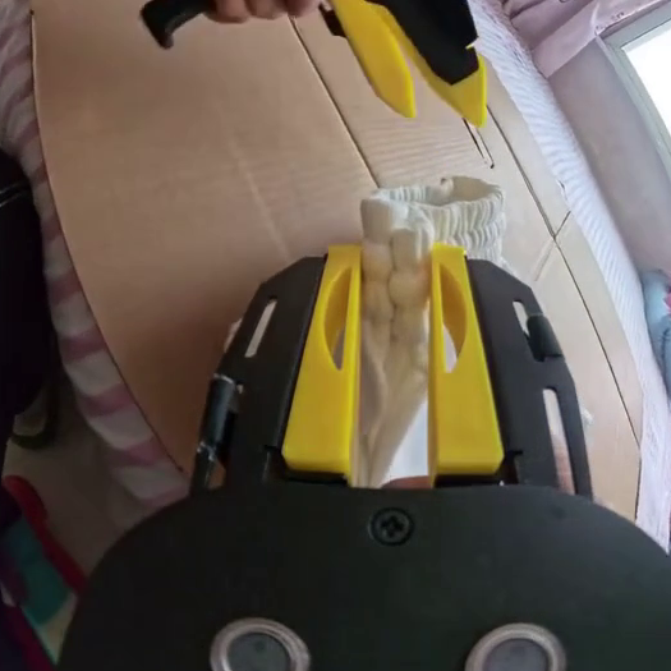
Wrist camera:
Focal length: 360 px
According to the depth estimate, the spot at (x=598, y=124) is 1.93m from the camera.
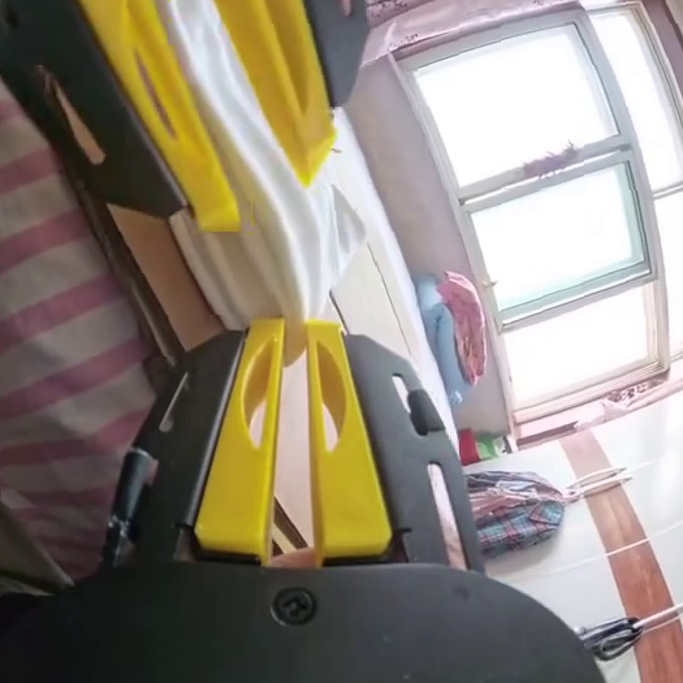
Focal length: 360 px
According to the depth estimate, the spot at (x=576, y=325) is 3.55m from the camera.
